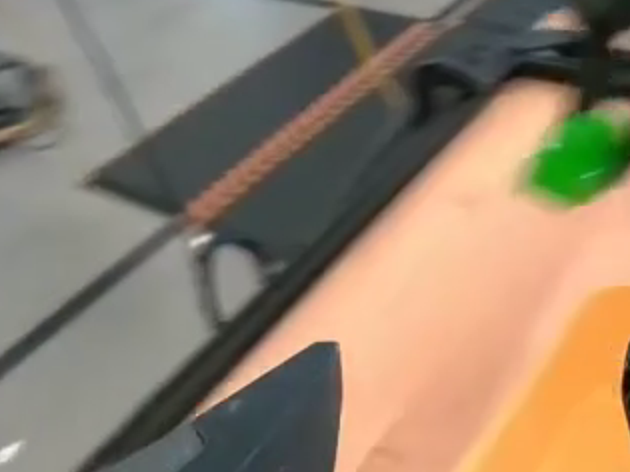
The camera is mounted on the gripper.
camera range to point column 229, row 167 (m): 2.22
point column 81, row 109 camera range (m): 2.69
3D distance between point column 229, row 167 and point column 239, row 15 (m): 1.26
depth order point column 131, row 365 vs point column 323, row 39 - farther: point column 323, row 39
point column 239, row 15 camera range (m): 3.19
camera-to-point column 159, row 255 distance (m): 1.94
